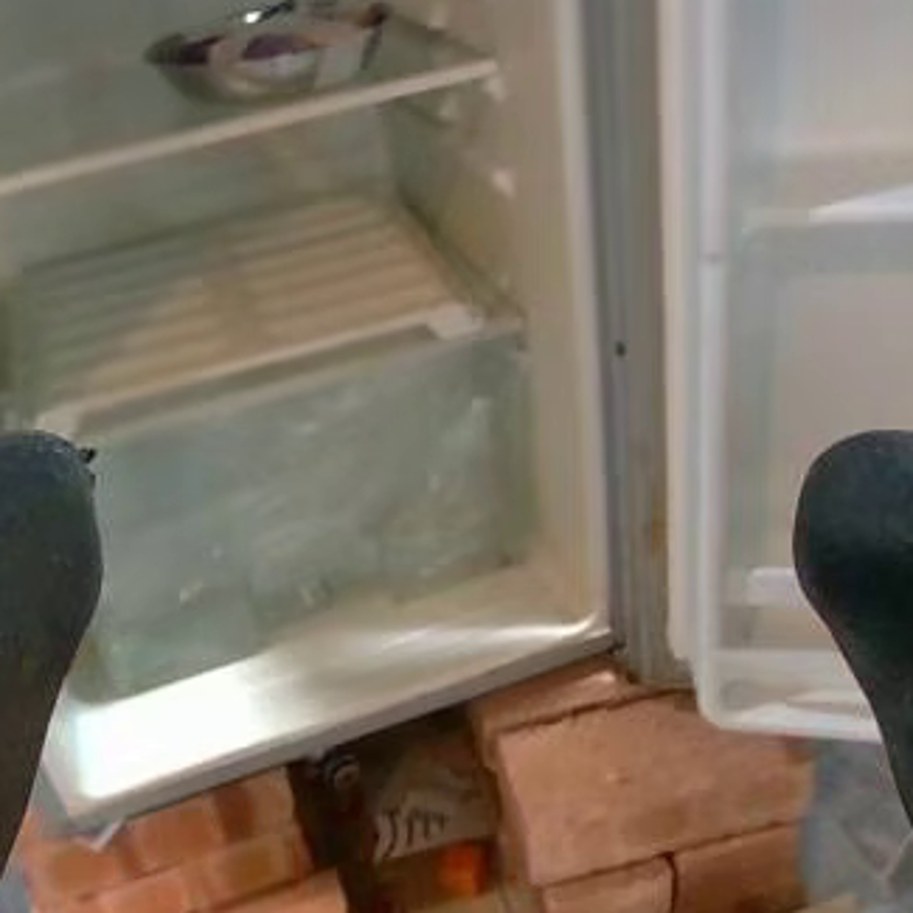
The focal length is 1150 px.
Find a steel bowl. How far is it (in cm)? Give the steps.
Position in the image: (290, 49)
Edge pixels: (168, 76), (381, 26)
Size in the image = √((381 − 168)² + (76 − 26)²) = 219 px
Actual size ≈ 13.3 cm
Distance from the camera = focal length × actual size ÷ size in the image = 1150 × 13.3 ÷ 219 = 69.8 cm
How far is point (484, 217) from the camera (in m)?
0.793
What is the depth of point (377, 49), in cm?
72.9
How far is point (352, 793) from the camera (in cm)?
101.3
